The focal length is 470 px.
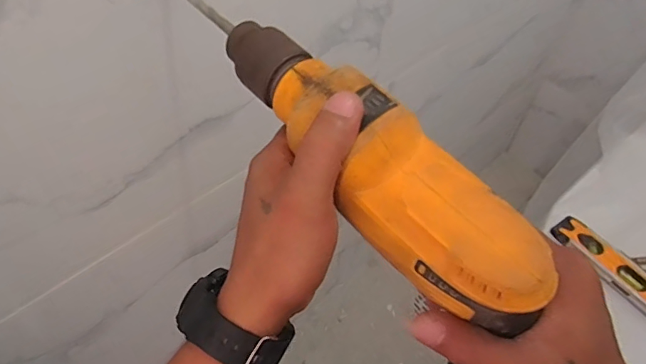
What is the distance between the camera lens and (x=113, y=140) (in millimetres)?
416

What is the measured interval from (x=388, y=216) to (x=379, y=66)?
1.403ft

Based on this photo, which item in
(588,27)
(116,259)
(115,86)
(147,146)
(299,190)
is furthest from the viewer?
(588,27)

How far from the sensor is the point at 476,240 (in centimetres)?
21.5

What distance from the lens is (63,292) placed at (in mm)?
500

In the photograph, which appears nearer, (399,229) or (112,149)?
(399,229)

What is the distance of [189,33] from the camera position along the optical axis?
15.73 inches

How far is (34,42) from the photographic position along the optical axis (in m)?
0.320

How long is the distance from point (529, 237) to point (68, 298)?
48.9 centimetres

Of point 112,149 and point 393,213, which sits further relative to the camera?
point 112,149

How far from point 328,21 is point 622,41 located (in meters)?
0.772

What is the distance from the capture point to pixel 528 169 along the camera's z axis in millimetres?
1309

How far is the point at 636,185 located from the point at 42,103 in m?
0.789

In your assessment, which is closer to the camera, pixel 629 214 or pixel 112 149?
pixel 112 149

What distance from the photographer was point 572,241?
0.670 m

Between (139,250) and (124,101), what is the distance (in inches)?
8.17

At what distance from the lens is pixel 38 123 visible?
0.354m

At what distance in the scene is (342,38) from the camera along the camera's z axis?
1.788ft

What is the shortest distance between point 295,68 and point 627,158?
0.686 meters

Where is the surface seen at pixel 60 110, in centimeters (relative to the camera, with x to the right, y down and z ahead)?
(-20.7, -5.6, 36.3)

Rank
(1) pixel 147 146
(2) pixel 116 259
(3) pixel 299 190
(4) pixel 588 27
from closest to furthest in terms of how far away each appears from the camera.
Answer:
1. (3) pixel 299 190
2. (1) pixel 147 146
3. (2) pixel 116 259
4. (4) pixel 588 27

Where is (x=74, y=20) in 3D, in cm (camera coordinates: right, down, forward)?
(-17.8, -11.5, 33.4)

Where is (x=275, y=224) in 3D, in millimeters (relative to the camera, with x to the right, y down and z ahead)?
(-24, 21, 237)
